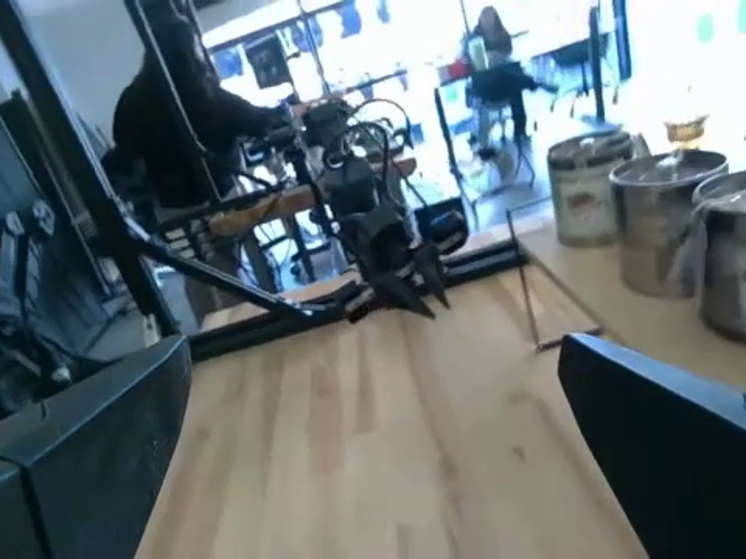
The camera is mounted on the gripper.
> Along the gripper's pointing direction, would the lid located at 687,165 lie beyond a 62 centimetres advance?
No
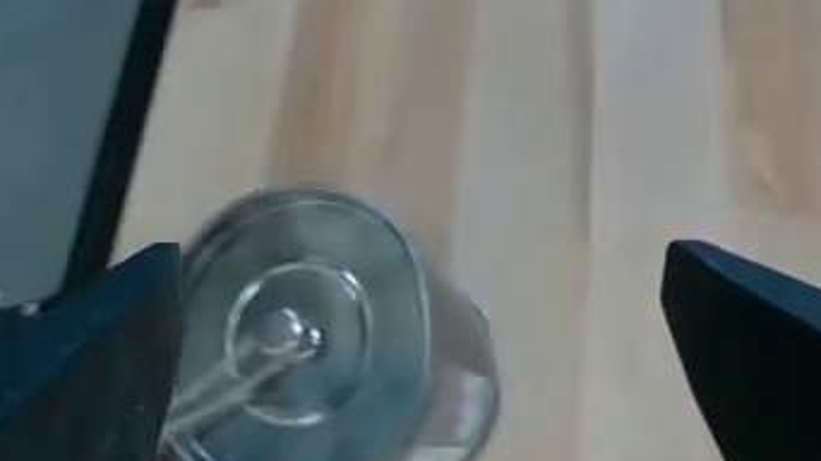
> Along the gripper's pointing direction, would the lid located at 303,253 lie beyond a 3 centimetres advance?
Yes
